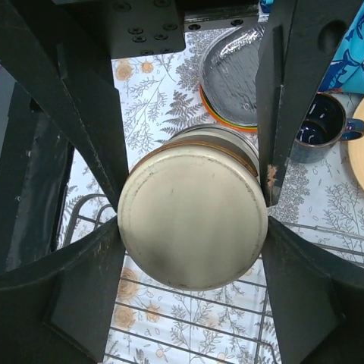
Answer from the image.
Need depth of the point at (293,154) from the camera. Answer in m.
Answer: 0.349
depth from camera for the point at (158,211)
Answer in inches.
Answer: 4.9
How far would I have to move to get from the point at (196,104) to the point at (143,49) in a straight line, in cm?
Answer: 29.9
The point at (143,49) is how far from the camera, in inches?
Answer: 5.5
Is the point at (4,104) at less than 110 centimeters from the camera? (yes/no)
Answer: yes
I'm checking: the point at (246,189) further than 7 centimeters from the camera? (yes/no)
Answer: yes
